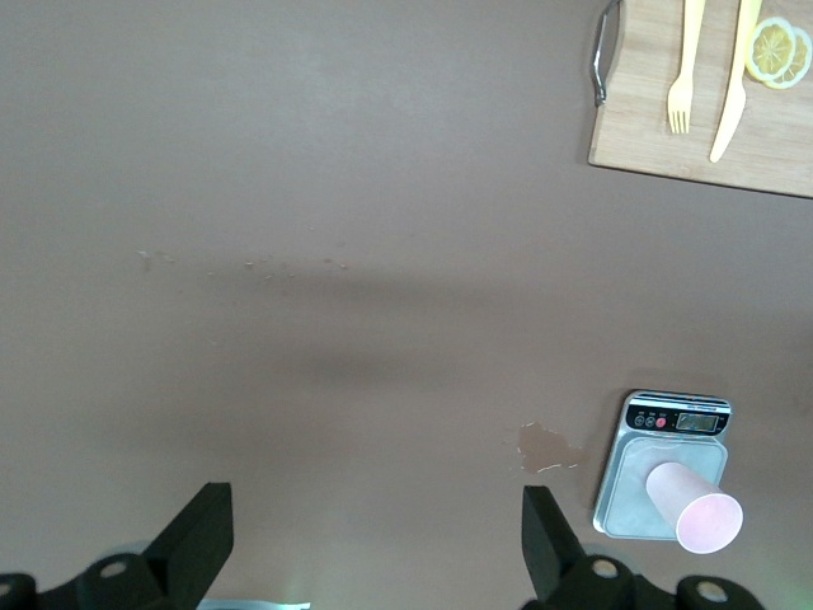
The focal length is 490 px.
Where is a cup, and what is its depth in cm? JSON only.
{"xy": [704, 517], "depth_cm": 52.2}
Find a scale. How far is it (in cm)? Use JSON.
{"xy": [665, 426], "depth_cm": 61.1}
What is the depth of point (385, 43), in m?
0.482
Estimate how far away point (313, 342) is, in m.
0.556
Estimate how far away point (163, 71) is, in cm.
46.8
